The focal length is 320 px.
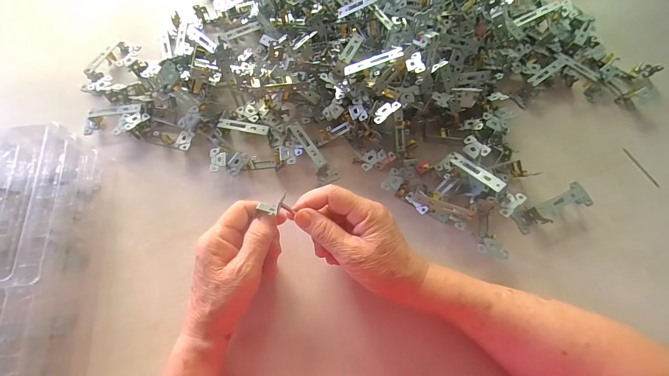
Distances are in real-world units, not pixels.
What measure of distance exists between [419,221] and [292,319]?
186mm

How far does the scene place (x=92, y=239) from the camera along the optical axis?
380 millimetres

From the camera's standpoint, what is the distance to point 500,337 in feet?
0.940

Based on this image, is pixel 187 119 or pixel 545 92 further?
pixel 545 92

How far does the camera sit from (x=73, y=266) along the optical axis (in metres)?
0.351

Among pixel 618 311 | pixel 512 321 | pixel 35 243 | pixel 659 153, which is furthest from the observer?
pixel 659 153

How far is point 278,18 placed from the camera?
0.472 m

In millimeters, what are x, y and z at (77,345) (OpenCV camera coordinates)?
(-272, 166, 337)

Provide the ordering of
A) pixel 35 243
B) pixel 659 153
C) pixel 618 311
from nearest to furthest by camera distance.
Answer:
pixel 35 243 → pixel 618 311 → pixel 659 153

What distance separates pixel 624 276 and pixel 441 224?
0.710ft

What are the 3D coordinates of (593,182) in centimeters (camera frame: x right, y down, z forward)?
(33.4, -0.7, 41.0)

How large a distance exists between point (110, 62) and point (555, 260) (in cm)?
66.4

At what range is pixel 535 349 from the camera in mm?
277

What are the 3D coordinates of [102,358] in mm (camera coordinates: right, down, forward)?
(-243, 179, 334)

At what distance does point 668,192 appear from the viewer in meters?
0.413

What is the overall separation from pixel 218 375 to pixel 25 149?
0.327 m

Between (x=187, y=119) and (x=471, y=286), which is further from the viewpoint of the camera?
(x=187, y=119)

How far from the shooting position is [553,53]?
0.466 metres

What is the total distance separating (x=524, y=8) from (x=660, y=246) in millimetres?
375

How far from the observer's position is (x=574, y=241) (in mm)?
383

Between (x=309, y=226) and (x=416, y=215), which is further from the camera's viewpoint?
(x=416, y=215)

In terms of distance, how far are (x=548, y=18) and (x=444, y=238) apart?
37.2 centimetres

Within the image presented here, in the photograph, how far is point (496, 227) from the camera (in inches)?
15.10
